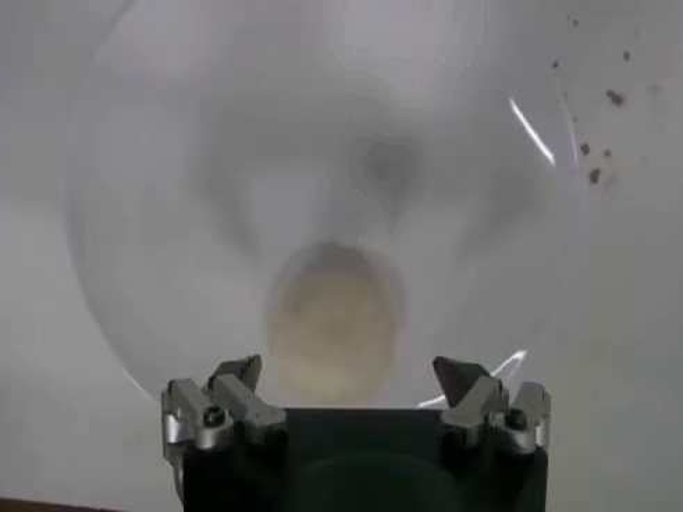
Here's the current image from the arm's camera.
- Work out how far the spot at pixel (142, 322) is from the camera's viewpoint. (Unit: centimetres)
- 28.0 cm
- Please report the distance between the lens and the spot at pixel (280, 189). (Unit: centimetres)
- 29.0 cm
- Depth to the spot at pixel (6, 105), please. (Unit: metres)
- 0.260 m
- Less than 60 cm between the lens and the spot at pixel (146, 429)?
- yes
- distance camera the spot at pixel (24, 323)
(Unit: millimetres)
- 272 mm
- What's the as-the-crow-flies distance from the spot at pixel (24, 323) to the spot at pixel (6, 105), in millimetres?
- 131 mm
